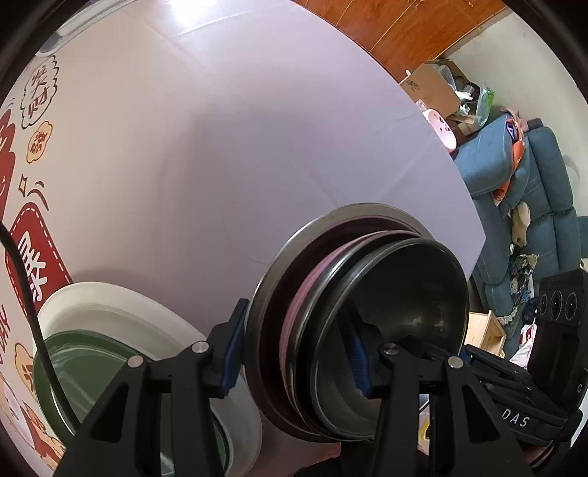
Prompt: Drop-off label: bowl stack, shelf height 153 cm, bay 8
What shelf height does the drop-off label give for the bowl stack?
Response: The label gives a shelf height of 153 cm.

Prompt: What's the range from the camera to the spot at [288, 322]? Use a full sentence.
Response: Measured from the camera, the spot at [288, 322] is 9.2 centimeters away.

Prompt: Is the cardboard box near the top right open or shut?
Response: It's open.

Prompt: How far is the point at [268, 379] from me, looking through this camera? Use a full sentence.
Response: In this image, the depth of the point at [268, 379] is roughly 9.4 centimeters.

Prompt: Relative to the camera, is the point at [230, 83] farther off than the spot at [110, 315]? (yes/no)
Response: Yes

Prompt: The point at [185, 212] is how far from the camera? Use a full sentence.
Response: From where the picture was taken, the point at [185, 212] is about 14.8 centimeters away.

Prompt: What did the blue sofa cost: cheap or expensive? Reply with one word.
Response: Unknown

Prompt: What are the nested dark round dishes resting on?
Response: The nested dark round dishes are resting on the table.

